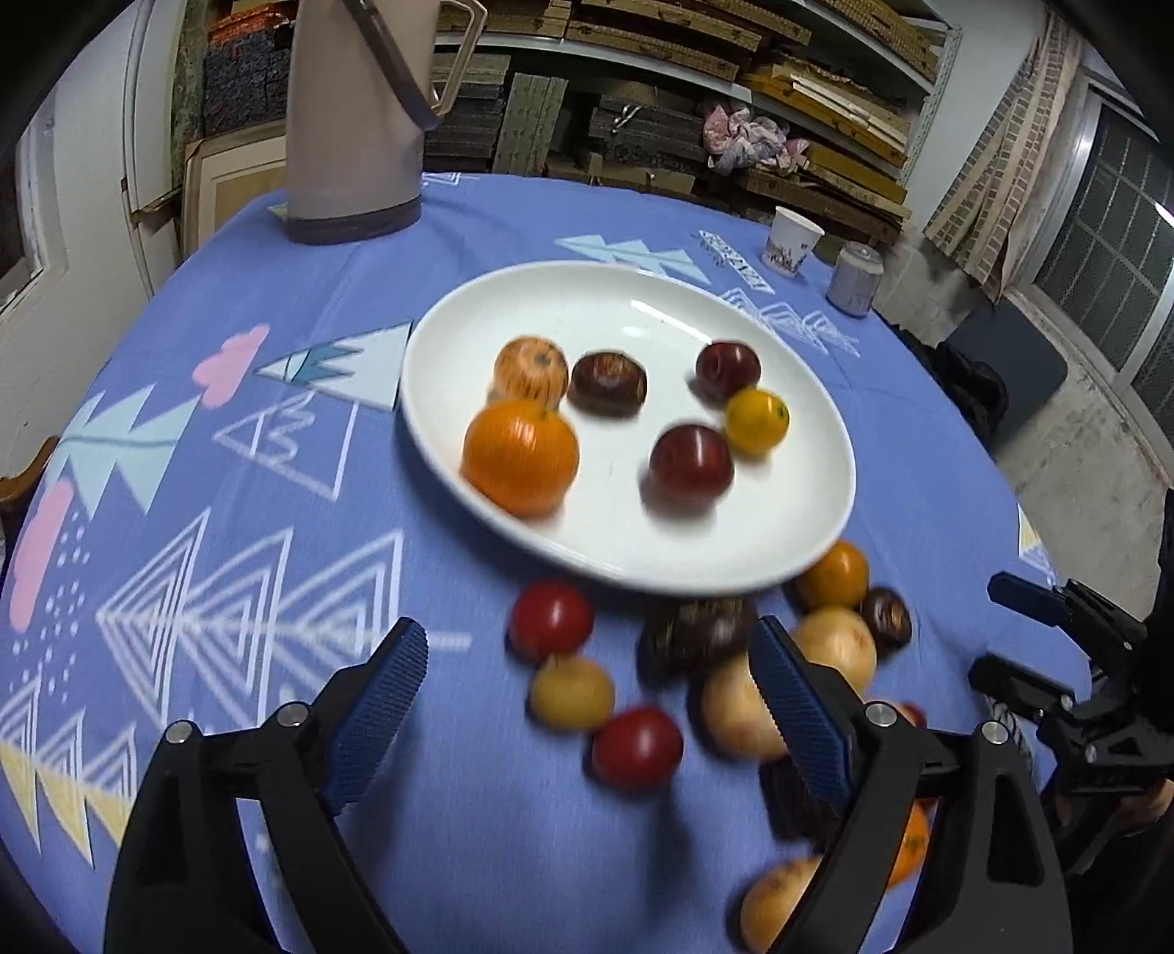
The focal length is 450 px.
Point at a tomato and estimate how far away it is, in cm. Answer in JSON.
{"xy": [552, 617], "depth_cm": 15.1}
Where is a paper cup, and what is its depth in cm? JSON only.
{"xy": [792, 233], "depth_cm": 46.9}
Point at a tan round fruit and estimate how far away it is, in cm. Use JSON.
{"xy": [572, 693], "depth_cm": 14.0}
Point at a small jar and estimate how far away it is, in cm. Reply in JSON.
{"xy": [858, 276], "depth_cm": 44.9}
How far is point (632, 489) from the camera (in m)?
0.22
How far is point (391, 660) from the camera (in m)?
0.09
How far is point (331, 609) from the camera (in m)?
0.16
